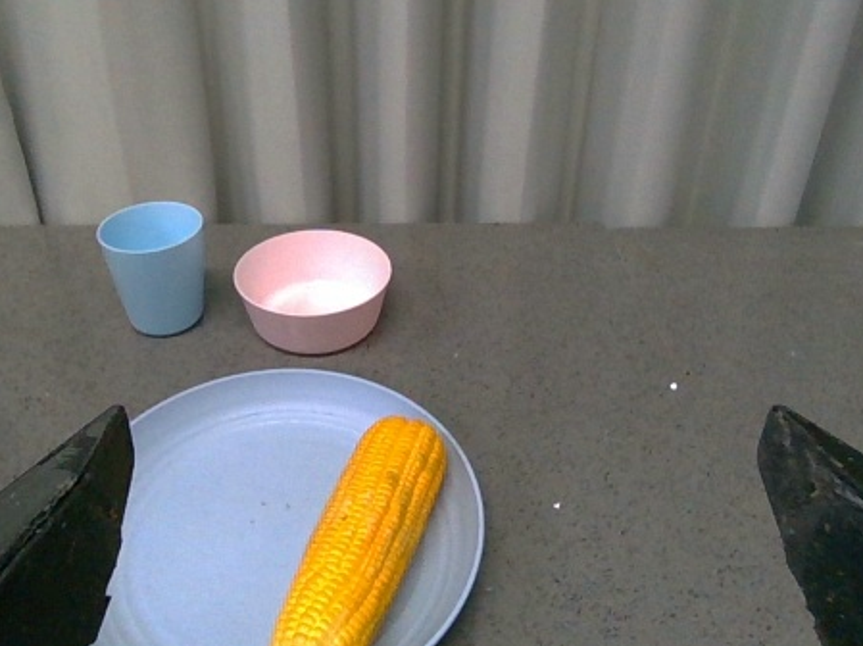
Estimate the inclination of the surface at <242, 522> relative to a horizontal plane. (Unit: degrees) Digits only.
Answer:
2
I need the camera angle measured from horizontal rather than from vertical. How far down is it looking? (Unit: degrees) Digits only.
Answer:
35
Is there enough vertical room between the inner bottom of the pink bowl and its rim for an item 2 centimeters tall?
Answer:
Yes
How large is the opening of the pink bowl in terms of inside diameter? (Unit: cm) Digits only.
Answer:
11
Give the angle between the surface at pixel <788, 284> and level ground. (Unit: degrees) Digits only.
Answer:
0
